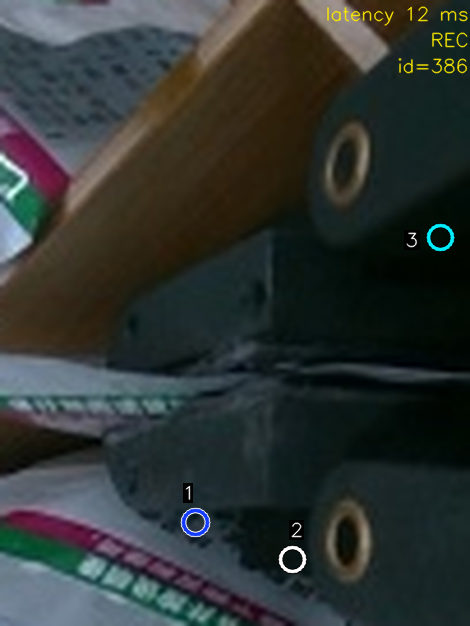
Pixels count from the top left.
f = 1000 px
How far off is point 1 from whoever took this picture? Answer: 0.086 meters.
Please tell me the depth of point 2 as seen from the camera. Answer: 0.083 meters.
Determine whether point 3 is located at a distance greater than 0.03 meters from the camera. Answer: Yes.
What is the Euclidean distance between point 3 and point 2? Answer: 0.029 meters.
